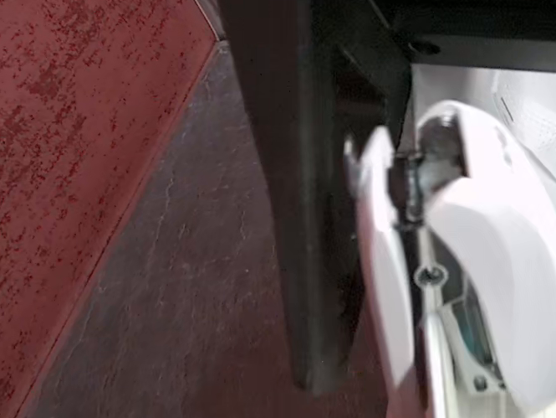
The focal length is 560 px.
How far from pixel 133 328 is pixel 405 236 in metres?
0.438

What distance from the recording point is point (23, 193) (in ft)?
1.732

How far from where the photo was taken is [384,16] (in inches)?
4.90

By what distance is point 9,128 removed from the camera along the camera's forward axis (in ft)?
1.703

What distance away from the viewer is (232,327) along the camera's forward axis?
17.81 inches

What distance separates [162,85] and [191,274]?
0.247m

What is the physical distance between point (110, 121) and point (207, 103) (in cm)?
9.4

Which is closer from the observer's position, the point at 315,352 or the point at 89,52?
the point at 315,352

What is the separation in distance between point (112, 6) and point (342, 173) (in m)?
0.560

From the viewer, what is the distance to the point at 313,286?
107 mm

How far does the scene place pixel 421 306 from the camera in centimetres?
8.9

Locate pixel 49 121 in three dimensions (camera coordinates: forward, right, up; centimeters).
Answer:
(55.0, -17.9, 7.1)

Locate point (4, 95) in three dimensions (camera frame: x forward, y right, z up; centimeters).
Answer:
(51.7, -19.9, 8.5)

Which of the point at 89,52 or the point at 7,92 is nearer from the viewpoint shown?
the point at 7,92

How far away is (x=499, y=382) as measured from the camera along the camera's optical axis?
97 mm

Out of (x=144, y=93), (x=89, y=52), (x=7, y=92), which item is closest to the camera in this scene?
(x=7, y=92)

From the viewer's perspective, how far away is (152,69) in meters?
0.659

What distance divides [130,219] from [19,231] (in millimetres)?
87

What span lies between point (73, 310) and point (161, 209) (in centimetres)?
10.2

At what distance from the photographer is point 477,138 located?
78 mm

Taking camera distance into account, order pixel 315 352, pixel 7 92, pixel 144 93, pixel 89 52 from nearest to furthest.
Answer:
pixel 315 352 → pixel 7 92 → pixel 89 52 → pixel 144 93

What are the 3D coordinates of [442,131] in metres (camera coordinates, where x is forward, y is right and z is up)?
(0.082, 0.025, 0.011)
